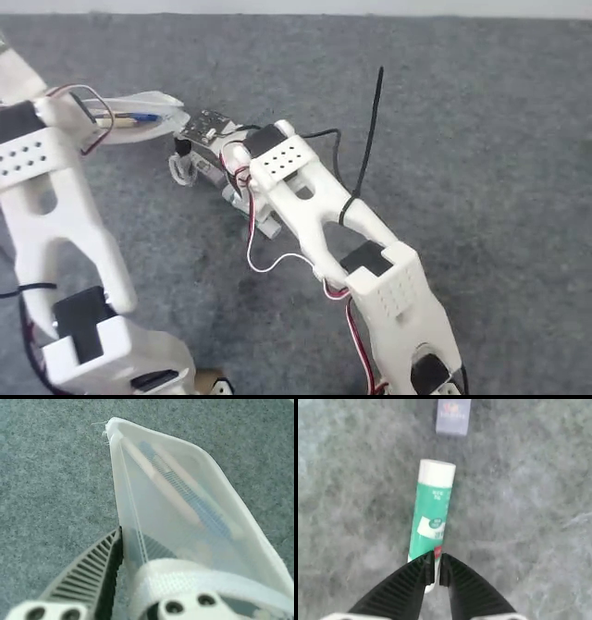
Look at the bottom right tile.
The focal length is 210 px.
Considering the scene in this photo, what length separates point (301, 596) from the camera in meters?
0.147

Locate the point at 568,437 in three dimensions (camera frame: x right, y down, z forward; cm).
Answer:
(6.8, -4.1, 11.9)

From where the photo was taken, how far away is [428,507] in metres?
0.113

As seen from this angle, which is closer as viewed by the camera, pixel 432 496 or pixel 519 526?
pixel 432 496

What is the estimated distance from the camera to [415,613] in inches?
3.78

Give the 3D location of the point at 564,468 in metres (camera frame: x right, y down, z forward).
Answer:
(0.069, -0.025, 0.124)

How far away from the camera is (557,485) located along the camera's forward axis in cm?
12.7

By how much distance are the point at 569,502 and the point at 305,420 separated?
0.533ft

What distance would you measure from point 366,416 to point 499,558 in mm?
119

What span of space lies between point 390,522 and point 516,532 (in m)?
0.083

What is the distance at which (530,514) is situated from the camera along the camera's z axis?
5.17 inches

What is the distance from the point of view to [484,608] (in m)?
0.081

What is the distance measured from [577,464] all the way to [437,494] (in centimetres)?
8.6

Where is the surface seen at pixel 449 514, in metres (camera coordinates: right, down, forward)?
(0.000, 0.003, 0.130)

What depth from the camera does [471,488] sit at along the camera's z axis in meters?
0.126

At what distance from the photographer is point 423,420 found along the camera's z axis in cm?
11.9

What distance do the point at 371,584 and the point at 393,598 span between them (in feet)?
0.229

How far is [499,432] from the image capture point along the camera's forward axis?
0.118 meters

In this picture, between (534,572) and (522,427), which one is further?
(534,572)

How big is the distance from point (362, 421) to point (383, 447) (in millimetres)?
18

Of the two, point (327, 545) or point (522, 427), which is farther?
point (327, 545)
